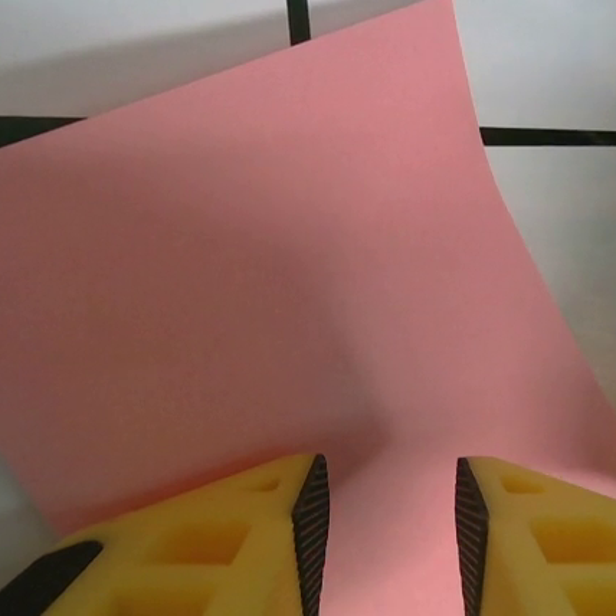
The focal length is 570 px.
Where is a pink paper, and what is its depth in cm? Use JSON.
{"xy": [261, 262], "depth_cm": 9.0}
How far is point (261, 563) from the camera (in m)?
0.061
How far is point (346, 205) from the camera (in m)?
0.099
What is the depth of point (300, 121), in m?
0.093
